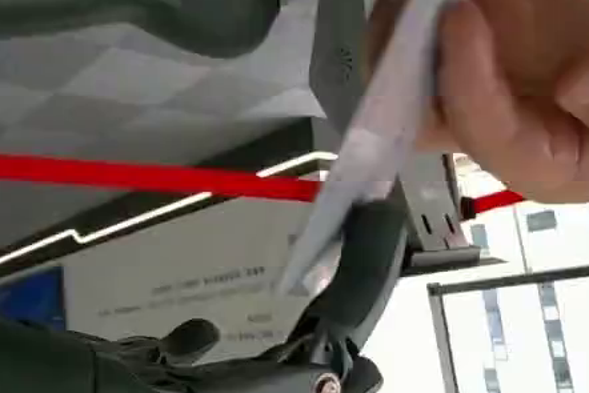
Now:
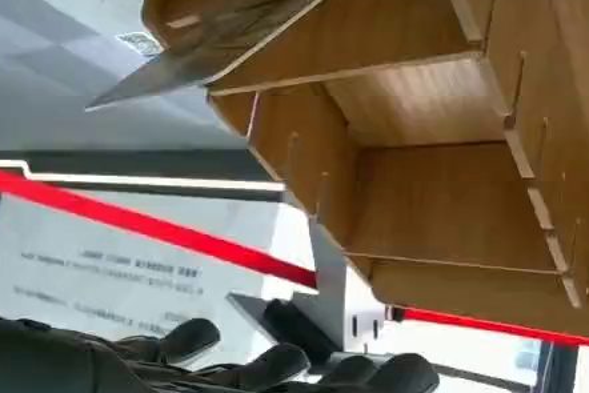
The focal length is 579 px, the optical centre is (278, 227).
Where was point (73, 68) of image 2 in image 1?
[81, 110]
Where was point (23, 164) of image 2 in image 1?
[72, 232]
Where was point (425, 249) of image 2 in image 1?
out of view
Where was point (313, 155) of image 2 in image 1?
out of view
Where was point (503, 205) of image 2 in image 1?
out of view
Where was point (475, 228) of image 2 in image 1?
out of view
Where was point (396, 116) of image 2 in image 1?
out of view
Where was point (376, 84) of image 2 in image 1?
out of view
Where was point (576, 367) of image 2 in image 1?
out of view
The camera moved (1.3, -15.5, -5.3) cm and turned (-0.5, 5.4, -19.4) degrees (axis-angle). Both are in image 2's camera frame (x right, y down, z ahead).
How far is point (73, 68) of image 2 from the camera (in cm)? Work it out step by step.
Same point in image 1: (81, 110)
Lens distortion: small
Corrected for the turn = (81, 110) rotated by (0.5, -5.4, 19.4) degrees = (72, 30)
Shift in y = 30 − 68 = -38 px
Pixels from centre = 30 − 227 = -197 px
Depth = (focal length × move down − pixels from centre × move ahead) ÷ shift = (579 × (-15.5) − (-197) × (-5.3)) ÷ (-38) = (-8974.5 − 1044.1) ÷ (-38) = -10018.6 ÷ (-38) = 263.6 cm
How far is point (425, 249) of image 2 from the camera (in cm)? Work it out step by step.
Same point in image 1: out of view, so can't triangulate
Estimated depth ≈ 23.8 cm
